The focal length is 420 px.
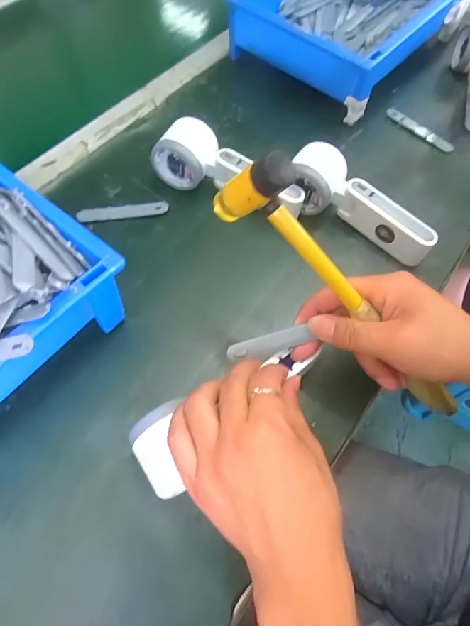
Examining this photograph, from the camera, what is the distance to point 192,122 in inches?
17.54

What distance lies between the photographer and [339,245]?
1.474ft

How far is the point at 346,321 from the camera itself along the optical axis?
1.036ft

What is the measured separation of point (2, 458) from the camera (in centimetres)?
33.8

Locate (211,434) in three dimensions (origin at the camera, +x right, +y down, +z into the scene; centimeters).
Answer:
(-1.4, 7.6, 26.4)

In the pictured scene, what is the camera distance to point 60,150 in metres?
0.49

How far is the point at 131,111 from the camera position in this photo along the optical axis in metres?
0.53

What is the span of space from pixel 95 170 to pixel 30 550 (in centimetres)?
38.2

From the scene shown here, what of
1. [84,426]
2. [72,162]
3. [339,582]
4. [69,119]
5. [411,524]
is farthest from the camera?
[69,119]

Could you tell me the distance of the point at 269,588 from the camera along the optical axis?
0.785ft

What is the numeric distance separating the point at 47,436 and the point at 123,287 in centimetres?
15.0

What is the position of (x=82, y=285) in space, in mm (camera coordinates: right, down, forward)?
(-114, -20, 313)

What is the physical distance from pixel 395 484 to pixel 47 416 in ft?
1.10

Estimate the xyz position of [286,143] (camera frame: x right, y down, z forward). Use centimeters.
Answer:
(6.6, -21.8, 54.0)

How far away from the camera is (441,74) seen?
23.99 inches

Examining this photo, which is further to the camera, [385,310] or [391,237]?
[391,237]

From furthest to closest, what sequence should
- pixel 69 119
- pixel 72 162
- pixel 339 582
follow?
pixel 69 119 → pixel 72 162 → pixel 339 582

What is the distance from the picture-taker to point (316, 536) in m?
0.24

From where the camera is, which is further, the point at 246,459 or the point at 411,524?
the point at 411,524

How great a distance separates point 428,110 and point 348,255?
0.27 metres

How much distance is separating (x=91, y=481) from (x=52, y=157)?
360 mm

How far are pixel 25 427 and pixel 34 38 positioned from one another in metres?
1.46

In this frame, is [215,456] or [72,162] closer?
[215,456]
